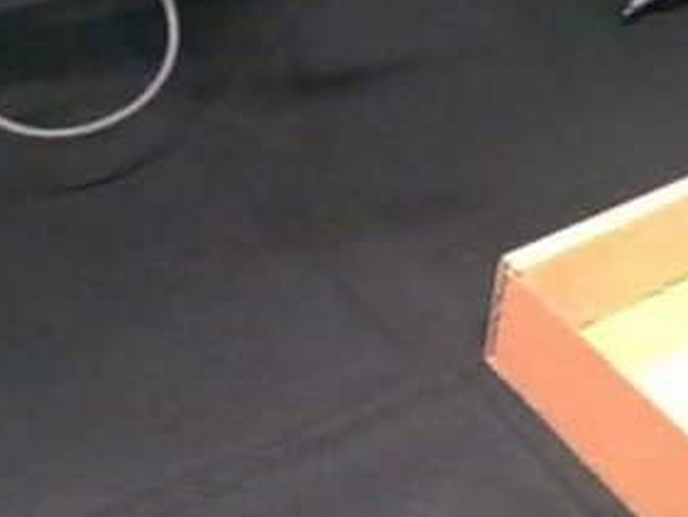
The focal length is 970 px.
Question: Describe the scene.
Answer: A dark, slightly creased surface fills most of the view. The corner of an open, shallow orange container with a pale interior comes in from the right. A curved, thin white cable-like object is at the top left, and a bit of something dark shows at the top right.

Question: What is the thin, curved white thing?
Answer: It looks like a cable or cord, bent into a loop and partly out of view.

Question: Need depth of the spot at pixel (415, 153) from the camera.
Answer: 0.367 m

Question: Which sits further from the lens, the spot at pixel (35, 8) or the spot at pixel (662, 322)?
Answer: the spot at pixel (35, 8)

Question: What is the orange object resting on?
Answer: A dark cloth-like surface.

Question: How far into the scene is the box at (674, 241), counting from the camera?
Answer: 0.299 m

